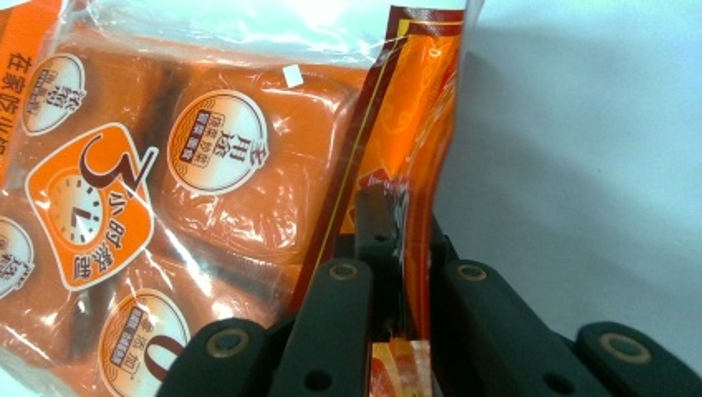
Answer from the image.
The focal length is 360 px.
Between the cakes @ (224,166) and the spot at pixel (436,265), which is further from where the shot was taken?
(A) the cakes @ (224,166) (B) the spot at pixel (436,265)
(A)

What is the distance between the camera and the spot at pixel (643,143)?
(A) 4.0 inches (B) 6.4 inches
(A)

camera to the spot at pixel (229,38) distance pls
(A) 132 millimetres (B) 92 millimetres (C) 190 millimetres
(A)

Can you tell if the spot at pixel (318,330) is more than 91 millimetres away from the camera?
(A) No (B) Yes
(A)

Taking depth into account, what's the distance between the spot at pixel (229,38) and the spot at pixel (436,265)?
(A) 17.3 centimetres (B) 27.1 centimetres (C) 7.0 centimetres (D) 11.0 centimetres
(D)

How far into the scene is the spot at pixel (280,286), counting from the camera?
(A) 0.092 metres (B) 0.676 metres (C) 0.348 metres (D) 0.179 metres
(A)

